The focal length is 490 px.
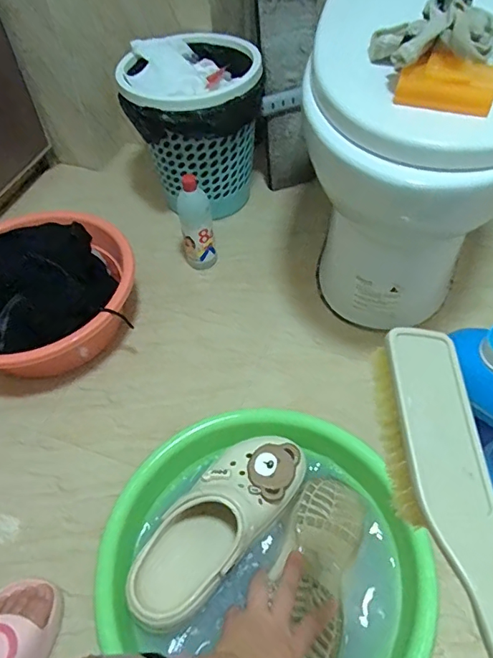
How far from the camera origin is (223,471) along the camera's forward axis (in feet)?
1.947

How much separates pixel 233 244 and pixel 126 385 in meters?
0.376

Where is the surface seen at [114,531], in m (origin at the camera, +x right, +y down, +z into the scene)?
(-0.154, 0.235, 0.566)

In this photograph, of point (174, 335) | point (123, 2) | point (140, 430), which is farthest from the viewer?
point (123, 2)

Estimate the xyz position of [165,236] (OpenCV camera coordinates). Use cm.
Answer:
(-17.5, -19.8, 104.7)

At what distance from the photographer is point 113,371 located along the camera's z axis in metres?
0.852

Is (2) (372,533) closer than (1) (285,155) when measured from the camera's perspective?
Yes

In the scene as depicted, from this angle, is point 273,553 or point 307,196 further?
point 307,196

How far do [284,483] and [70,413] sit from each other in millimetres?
414

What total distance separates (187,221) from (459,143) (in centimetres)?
48.0

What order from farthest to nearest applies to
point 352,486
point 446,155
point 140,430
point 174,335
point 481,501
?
point 174,335 → point 140,430 → point 352,486 → point 446,155 → point 481,501

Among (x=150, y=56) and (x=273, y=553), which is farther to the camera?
(x=150, y=56)

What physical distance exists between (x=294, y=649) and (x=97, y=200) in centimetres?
95.3

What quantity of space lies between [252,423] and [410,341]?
17.15 inches

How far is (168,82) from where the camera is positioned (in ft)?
2.803

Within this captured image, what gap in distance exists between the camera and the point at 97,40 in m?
1.045

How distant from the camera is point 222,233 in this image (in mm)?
1031

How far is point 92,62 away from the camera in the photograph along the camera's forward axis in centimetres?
107.1

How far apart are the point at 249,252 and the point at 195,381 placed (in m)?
0.323

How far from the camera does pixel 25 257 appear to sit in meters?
0.750

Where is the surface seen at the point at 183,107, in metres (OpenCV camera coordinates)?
(-0.106, -0.372, 0.819)

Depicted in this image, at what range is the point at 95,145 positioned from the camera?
1.187 meters

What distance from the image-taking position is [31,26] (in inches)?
37.45
